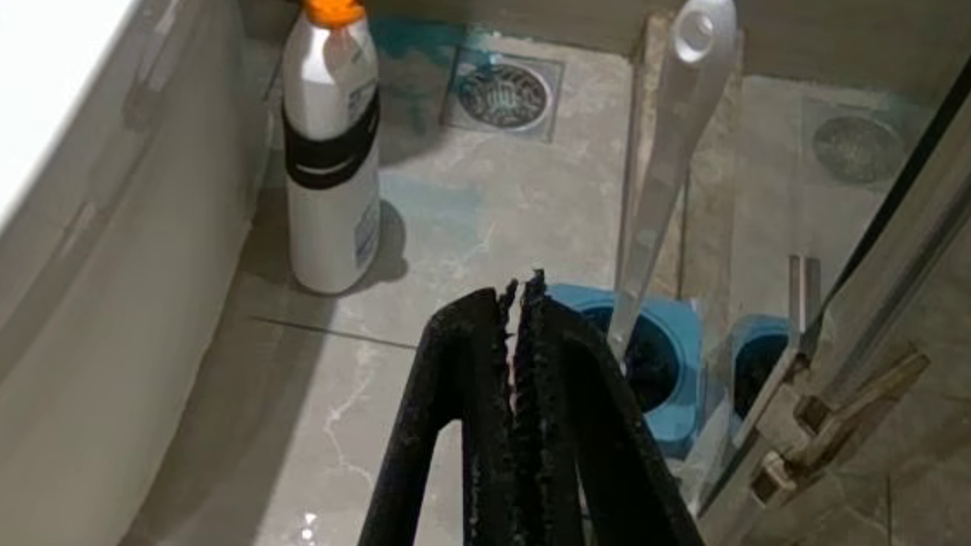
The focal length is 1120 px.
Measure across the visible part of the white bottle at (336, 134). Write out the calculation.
True size ≈ 6.1 cm
Edge pixels: (286, 136), (375, 133)
Apparent size = √((375 − 286)² + (136 − 133)²) = 89 px
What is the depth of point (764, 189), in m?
0.902
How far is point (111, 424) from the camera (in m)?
0.709
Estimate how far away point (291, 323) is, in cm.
85.9
